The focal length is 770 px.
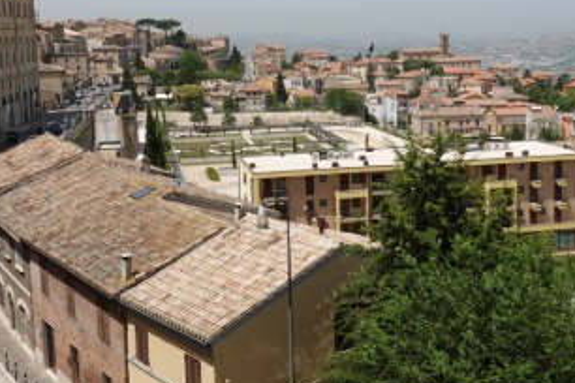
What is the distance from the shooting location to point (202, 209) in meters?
27.2

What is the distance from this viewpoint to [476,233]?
2073 cm

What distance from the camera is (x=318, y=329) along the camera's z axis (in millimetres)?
20636

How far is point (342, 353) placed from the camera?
19.4m

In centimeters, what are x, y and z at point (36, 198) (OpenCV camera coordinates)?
(-955, 24, 2919)

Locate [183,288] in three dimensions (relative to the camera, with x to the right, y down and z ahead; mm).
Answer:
(-2797, 2574, 20767)

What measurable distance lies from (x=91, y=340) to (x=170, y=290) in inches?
171

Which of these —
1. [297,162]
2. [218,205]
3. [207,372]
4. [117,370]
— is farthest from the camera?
[297,162]

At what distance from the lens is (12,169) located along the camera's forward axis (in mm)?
33901

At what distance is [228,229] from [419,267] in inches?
242

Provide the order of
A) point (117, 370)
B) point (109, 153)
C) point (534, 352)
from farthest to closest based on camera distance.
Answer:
point (109, 153), point (117, 370), point (534, 352)

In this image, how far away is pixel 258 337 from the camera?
1925cm

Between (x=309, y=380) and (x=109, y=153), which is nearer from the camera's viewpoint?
(x=309, y=380)

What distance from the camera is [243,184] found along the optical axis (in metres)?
63.2

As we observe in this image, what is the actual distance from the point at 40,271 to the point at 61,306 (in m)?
1.72

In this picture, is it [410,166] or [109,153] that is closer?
[410,166]

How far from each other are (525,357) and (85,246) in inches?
549

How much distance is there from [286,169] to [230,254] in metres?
38.4

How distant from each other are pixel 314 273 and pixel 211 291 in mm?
2727

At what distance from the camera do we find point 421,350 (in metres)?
16.8

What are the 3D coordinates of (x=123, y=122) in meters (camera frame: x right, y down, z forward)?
(-11.42, -4.78, 52.97)

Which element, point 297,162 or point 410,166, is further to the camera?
point 297,162

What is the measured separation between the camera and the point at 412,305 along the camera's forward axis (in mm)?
17813
